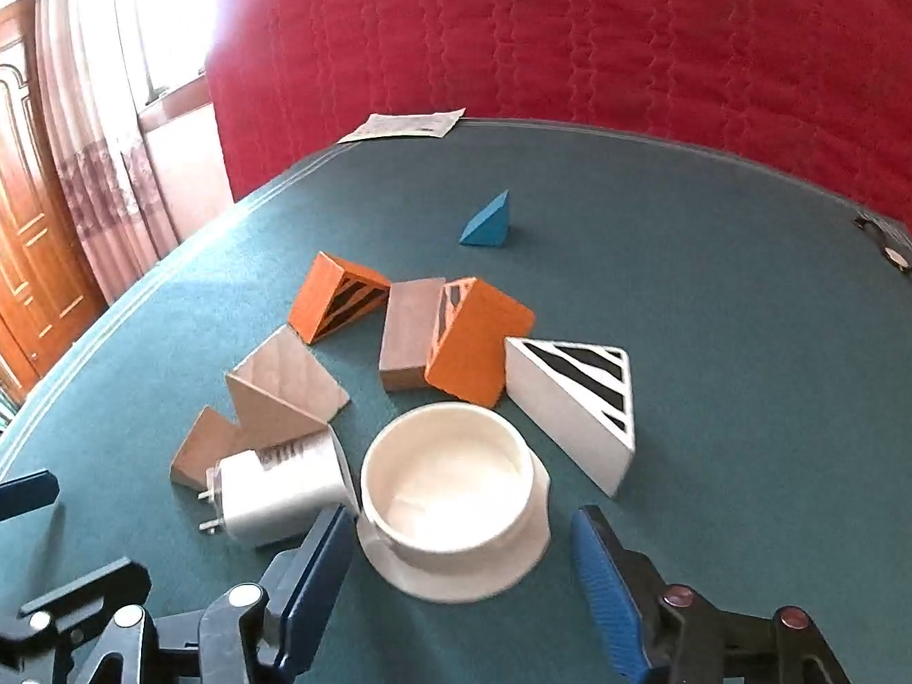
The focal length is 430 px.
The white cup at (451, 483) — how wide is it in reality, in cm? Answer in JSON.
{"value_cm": 5.5}
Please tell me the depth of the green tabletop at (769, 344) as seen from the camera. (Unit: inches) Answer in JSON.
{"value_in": 6.8}
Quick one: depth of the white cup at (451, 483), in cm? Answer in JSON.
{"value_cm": 12.8}
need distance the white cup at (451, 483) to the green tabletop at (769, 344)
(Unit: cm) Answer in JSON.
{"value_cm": 17.1}
